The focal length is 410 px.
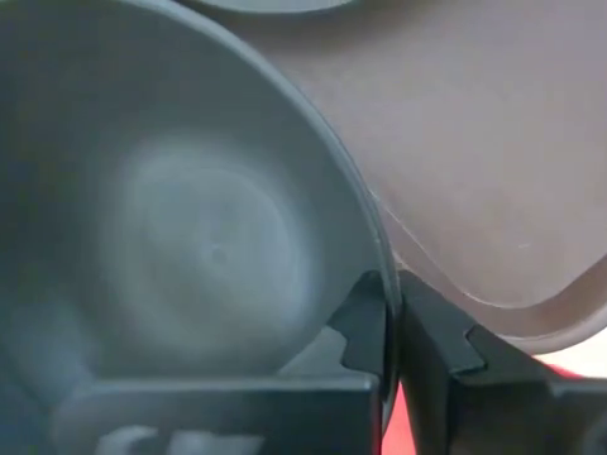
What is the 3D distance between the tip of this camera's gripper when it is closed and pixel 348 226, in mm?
22

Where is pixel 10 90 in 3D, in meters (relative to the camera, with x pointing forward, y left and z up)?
(0.118, 0.080, 0.038)

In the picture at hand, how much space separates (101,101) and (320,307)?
9.1 centimetres

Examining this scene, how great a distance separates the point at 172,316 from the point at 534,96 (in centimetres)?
21.2

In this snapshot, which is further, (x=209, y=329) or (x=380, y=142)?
(x=380, y=142)

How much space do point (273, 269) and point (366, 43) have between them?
0.16 meters

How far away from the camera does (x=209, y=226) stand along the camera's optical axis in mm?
142

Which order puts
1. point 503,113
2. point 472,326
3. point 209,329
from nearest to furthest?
point 472,326 → point 209,329 → point 503,113

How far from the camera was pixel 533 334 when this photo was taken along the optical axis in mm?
206

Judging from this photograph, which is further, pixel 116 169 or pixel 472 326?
pixel 116 169

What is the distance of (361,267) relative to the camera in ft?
0.39

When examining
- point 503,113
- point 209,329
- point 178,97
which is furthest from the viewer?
point 503,113

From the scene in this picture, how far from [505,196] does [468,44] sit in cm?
8.7

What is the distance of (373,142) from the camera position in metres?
0.23

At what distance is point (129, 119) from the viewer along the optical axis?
0.13 metres

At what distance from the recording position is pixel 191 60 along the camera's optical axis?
109 millimetres

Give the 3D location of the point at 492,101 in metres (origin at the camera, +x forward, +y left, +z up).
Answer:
(0.218, -0.106, 0.070)

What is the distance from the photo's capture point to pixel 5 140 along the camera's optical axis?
0.419 feet

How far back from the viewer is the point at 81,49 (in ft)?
0.37

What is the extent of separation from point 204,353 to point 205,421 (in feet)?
0.39

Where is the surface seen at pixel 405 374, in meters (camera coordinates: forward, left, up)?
(0.079, -0.020, -0.029)

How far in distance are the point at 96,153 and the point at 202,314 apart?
6.3cm

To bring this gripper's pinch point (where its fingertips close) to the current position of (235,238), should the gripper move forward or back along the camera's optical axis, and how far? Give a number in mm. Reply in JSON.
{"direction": "forward", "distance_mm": 33}

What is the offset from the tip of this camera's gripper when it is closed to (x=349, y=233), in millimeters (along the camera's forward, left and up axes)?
(10, 7, 16)

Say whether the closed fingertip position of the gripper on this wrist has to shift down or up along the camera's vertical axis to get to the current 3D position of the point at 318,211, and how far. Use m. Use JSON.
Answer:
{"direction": "up", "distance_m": 0.023}

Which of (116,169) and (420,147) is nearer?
(116,169)

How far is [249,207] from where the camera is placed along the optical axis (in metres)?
0.14
